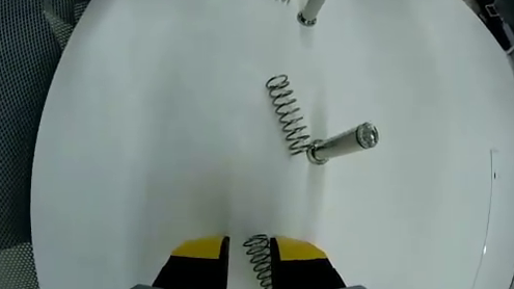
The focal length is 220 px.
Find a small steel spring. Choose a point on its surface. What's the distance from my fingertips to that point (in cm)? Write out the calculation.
Where the fingertips would meet: at (252, 242), depth ≈ 12.5 cm
Small steel spring: at (283, 102), depth ≈ 14.7 cm
Forward = object depth − fingertip depth = 14.7 − 12.5 = 2.2 cm
Right of the fingertips ≈ 2.2 cm
Down from the fingertips ≈ -8.9 cm
Total distance = √(forward² + right² + down²) = √(2.2² + 2.2² + (-8.9)²) = 9.4 cm
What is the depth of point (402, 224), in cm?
14.3
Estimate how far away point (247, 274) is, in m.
0.13
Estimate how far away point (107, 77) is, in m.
0.14
